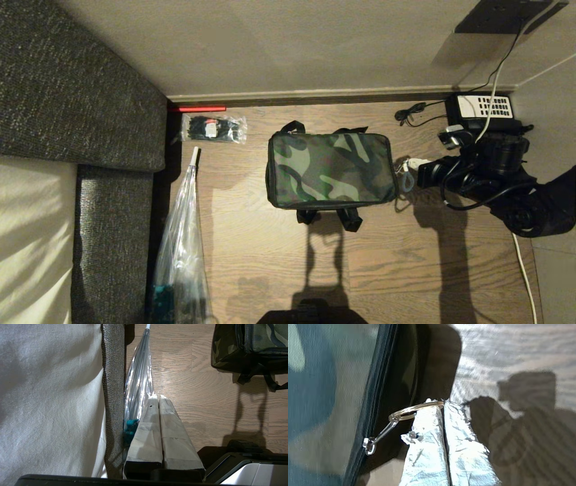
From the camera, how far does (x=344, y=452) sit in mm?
150

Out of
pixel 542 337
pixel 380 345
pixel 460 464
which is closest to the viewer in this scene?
pixel 460 464

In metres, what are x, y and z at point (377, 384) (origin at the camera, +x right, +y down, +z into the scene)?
(-0.034, -0.013, 0.142)

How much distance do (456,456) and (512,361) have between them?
0.748 feet

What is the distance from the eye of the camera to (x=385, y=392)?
0.492 feet

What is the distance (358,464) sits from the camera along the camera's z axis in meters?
0.15

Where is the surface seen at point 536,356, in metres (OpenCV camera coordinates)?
(0.122, -0.057, 0.274)

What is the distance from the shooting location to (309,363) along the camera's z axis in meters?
0.14

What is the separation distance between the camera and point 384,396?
0.493 feet

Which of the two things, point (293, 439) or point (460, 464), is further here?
point (293, 439)

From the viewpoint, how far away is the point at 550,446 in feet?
0.92

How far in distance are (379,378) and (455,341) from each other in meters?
0.17

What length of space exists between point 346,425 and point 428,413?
7.2 cm

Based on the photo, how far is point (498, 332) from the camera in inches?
10.99

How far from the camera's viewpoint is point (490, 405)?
0.949 ft

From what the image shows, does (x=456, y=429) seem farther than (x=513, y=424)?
No

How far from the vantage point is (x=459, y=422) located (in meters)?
0.10

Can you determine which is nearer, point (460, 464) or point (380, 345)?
point (460, 464)

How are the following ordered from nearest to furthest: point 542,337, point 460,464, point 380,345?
point 460,464, point 380,345, point 542,337

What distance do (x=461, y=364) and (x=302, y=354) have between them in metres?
0.19

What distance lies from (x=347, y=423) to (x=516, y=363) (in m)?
0.21

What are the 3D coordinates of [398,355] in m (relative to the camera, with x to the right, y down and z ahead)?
(-0.023, -0.033, 0.155)

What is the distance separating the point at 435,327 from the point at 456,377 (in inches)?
2.69
